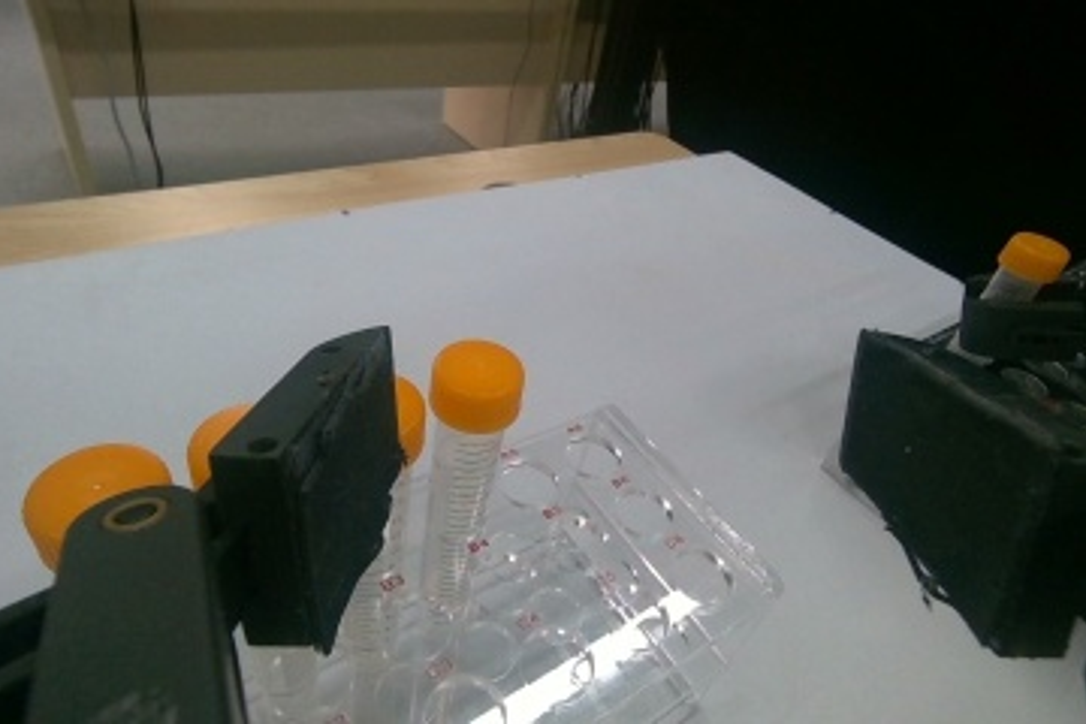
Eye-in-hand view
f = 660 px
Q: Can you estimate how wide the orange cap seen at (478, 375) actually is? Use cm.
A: That'd be about 1.9cm.
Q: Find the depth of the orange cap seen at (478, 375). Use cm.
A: Around 14.6cm.
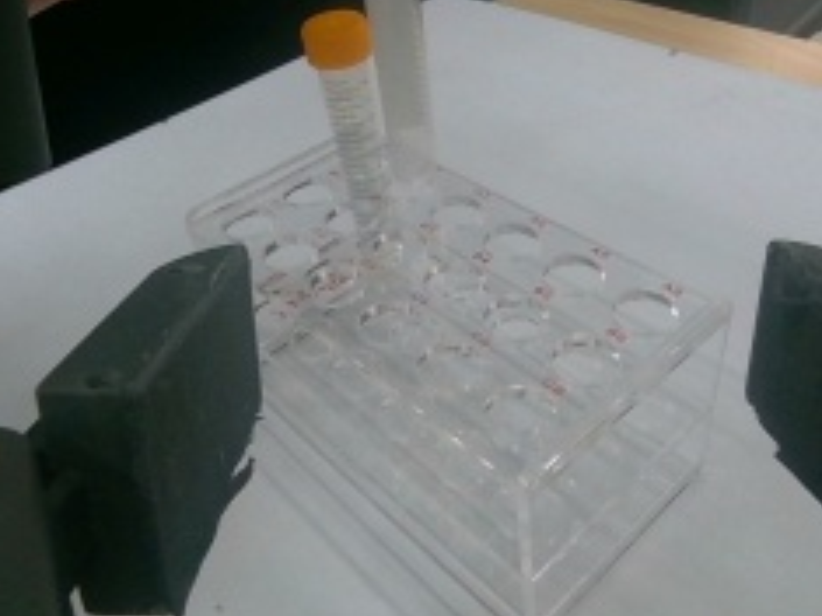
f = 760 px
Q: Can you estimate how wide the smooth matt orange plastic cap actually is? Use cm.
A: That'd be about 2.1cm.
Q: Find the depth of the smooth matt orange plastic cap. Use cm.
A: Around 23.2cm.
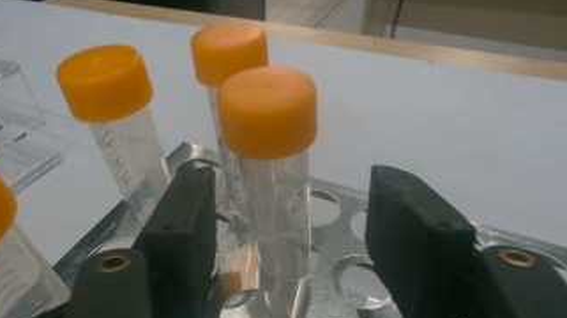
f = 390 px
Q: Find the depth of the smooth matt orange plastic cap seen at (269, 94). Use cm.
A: Around 7.7cm.
